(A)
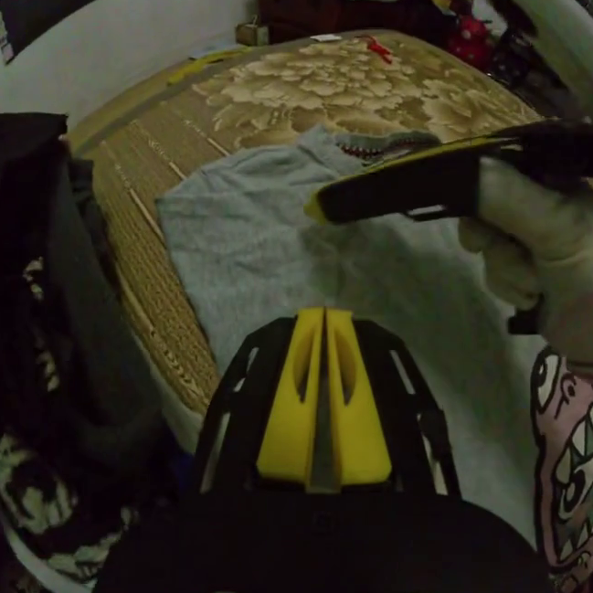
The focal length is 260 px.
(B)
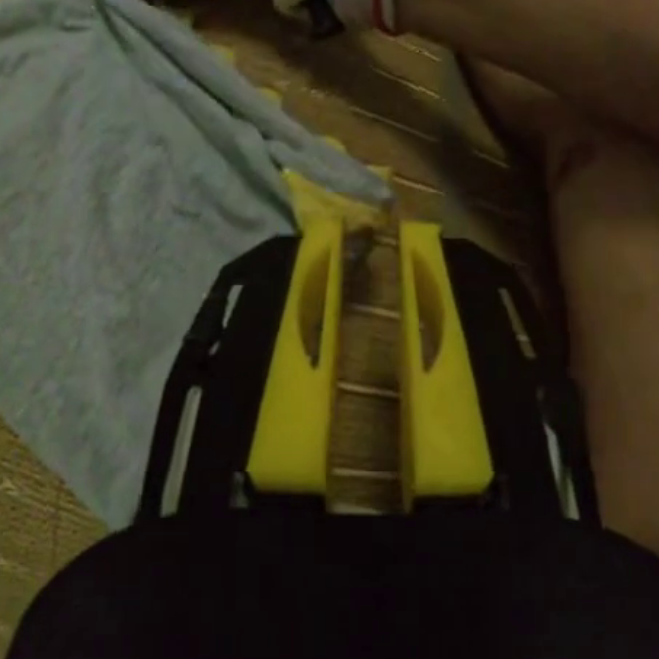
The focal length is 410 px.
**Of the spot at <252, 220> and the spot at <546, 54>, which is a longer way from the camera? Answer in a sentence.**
Of the spot at <252, 220> and the spot at <546, 54>, the one farther from the camera is the spot at <252, 220>.

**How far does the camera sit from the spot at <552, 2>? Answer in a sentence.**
The spot at <552, 2> appears at a camera distance of 15.9 centimeters.

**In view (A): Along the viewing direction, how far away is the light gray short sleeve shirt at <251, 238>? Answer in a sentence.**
The estimated depth of the light gray short sleeve shirt at <251, 238> from the camera is 28.2 centimeters.

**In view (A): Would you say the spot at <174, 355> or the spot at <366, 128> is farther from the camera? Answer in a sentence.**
Of the spot at <174, 355> and the spot at <366, 128>, the camera is farther from the spot at <366, 128>.

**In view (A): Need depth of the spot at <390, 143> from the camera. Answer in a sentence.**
The distance from the camera to the spot at <390, 143> is 33.3 centimeters.

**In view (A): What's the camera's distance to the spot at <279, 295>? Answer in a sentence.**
In camera coordinates, the spot at <279, 295> has a depth of 25.9 centimeters.

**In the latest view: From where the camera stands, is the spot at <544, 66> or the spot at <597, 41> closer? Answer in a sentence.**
Looking at the spot at <544, 66> and the spot at <597, 41>, what sits nearer the lens is the spot at <597, 41>.

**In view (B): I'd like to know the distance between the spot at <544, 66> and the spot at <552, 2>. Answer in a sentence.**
The actual distance between the spot at <544, 66> and the spot at <552, 2> is close to 4.3 centimeters.

